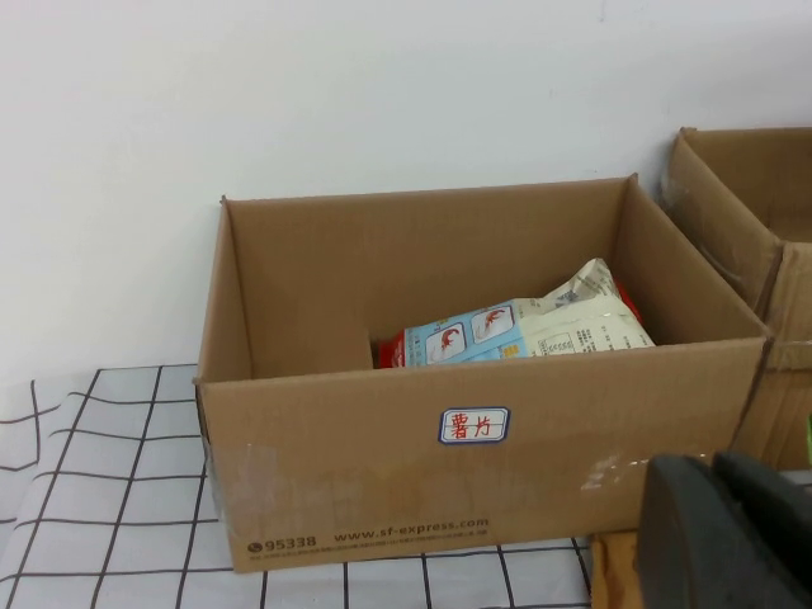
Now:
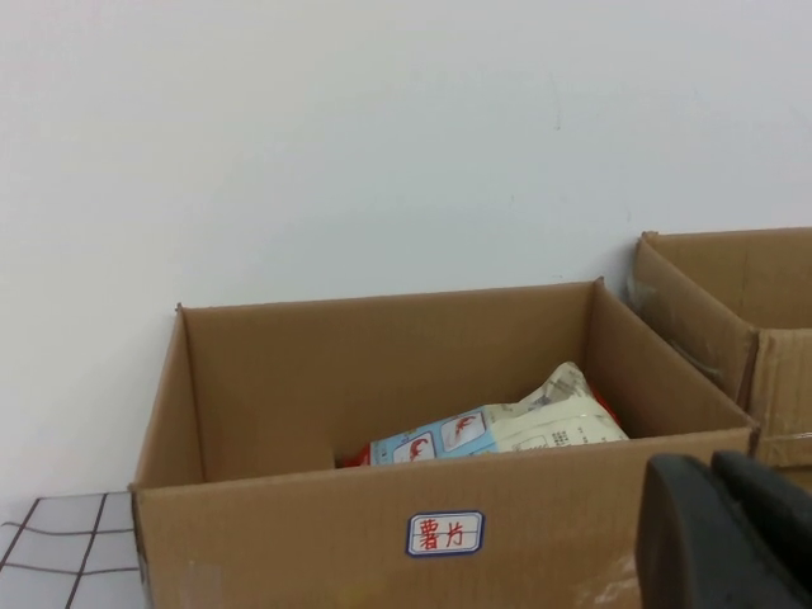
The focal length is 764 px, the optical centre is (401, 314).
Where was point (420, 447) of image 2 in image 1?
[451, 337]
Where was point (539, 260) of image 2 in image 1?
[575, 156]
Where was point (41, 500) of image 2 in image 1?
[101, 371]
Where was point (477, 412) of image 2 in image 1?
[506, 306]
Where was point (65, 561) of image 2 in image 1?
[128, 428]
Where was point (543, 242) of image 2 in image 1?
[580, 138]
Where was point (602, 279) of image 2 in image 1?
[635, 176]
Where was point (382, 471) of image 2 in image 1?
[417, 372]
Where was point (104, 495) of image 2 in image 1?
[160, 367]
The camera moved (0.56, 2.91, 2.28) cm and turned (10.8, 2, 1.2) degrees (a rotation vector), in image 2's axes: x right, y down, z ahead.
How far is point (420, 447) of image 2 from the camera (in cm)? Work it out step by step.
Same point in image 1: (451, 337)
Lens distortion: small
With the camera's turn undone = (451, 337) rotated by (-10.8, -2, -1.2) degrees = (427, 483)
Disparity in y = 483 − 447 = 36 px
Pixels from centre = 483 − 314 = 169 px
Depth = (focal length × move down − pixels from centre × move ahead) / disparity = (764 × 2.91 − 169 × 2.28) / 36 = (2223.24 − 385.32) / 36 = 1837.92 / 36 = 51.1 cm
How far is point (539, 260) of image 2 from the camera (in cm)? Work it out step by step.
Same point in image 1: (575, 156)
Lens distortion: small
With the camera's turn undone = (575, 156) rotated by (-10.8, -2, -1.2) degrees = (542, 300)
Disparity in y = 300 − 260 = 40 px
Pixels from centre = 300 − 314 = -14 px
Depth = (focal length × move down − pixels from centre × move ahead) / disparity = (764 × 2.91 − (-14) × 2.28) / 40 = (2223.24 − (-31.92)) / 40 = 2255.16 / 40 = 56.4 cm
